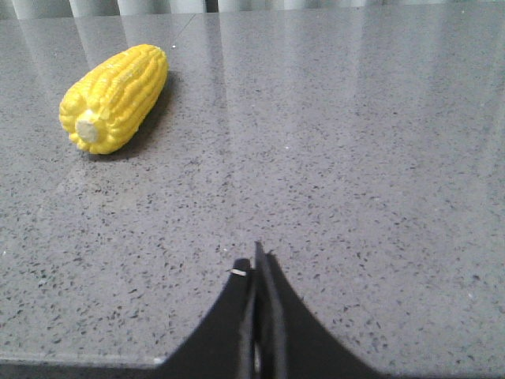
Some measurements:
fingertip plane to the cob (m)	0.16
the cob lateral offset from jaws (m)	left 0.09
